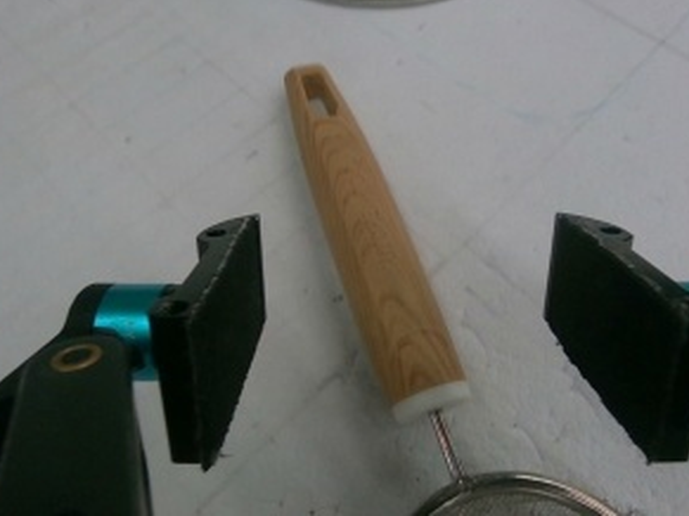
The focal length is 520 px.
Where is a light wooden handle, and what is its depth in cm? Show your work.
Position in the image: (372, 256)
Edge pixels: (333, 255), (406, 227)
Apparent span = √((406 - 333)² + (255 - 227)²) = 78 px
Actual span ≈ 2.1 cm
Distance = focal length · actual span / apparent span = 520 · 2.1 / 78 = 14.0 cm
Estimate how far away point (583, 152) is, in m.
0.176
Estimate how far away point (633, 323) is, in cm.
7.7
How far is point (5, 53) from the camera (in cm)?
19.9
